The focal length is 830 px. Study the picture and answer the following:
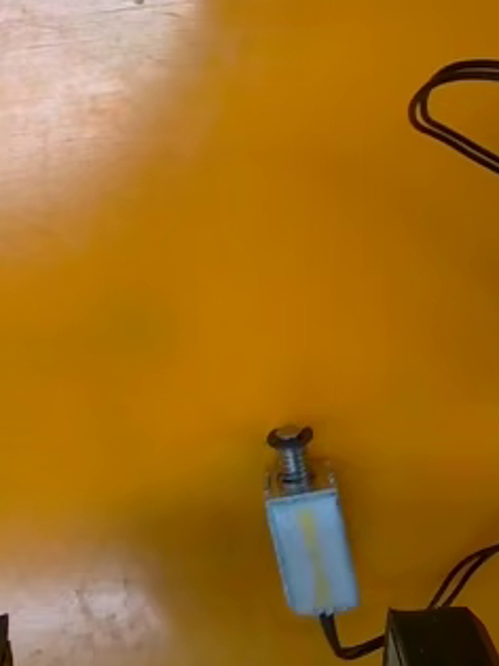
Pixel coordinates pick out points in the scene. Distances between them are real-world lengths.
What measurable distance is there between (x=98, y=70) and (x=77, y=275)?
1.22 inches

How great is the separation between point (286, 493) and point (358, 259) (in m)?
0.036

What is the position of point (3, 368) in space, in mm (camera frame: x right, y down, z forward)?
(-39, 6, 131)

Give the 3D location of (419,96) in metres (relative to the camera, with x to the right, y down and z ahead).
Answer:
(0.024, -0.033, 0.114)

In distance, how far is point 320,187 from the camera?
0.122 meters

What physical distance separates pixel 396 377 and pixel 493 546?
33mm

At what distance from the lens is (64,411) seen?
0.437ft

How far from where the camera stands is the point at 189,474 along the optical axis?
0.446ft

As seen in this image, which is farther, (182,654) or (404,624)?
(182,654)

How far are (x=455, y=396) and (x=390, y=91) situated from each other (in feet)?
0.156

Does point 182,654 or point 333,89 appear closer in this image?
point 333,89

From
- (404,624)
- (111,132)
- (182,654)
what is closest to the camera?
(404,624)

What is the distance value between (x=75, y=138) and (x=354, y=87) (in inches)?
1.63

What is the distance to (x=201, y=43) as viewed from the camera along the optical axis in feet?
0.380

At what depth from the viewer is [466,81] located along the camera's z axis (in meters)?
0.117

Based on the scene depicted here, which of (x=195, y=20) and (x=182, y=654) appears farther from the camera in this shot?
(x=182, y=654)

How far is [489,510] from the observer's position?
5.37 inches

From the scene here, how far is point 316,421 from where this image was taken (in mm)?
133

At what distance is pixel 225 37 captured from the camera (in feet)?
0.379

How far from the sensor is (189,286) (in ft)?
0.415

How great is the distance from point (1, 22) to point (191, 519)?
0.083 m

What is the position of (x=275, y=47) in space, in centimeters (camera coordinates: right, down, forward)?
(0.4, -4.1, 11.6)

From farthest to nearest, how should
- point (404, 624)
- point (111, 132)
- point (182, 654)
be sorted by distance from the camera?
point (182, 654), point (111, 132), point (404, 624)
